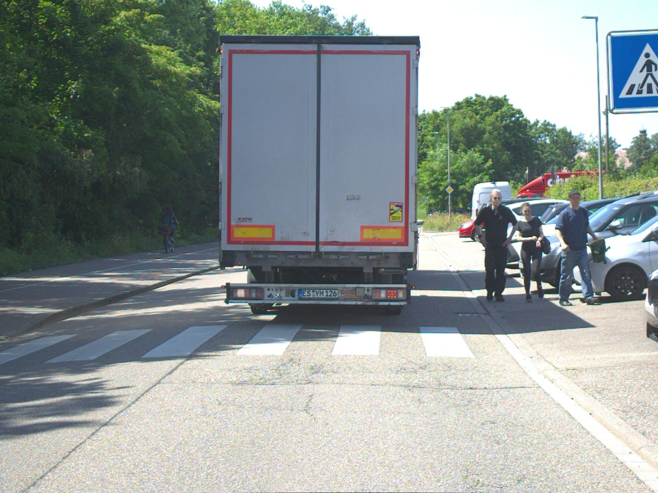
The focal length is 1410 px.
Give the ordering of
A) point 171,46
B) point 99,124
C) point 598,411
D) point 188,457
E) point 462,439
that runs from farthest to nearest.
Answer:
point 171,46
point 99,124
point 598,411
point 462,439
point 188,457

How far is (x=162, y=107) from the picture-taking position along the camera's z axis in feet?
164

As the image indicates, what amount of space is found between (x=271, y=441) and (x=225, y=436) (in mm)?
356

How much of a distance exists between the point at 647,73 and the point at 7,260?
23027 mm

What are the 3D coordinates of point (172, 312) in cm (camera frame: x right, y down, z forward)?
(-244, 102, 2198)

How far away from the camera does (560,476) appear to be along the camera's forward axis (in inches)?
320

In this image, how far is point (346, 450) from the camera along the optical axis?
29.4 ft

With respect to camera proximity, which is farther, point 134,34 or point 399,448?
point 134,34

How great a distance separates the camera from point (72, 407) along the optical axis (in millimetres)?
11300

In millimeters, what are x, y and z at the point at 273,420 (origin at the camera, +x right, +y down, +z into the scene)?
(-401, 1245, 10183)

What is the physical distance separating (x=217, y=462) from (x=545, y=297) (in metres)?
15.1

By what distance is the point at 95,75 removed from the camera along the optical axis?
46.6 meters

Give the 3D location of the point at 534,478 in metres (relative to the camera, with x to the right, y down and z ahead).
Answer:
(1.17, 1.31, 7.99)

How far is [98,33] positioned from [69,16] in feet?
4.23

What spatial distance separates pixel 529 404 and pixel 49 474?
14.3 ft

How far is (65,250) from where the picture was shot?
4019 cm

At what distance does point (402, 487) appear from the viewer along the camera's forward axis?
7805mm

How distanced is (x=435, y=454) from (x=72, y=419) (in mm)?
3063

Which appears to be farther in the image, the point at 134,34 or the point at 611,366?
the point at 134,34

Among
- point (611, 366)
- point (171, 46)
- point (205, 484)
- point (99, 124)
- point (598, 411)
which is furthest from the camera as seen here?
point (171, 46)

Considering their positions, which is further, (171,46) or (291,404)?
(171,46)

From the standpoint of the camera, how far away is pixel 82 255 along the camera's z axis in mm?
41658

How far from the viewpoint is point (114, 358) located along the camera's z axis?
14.9 meters
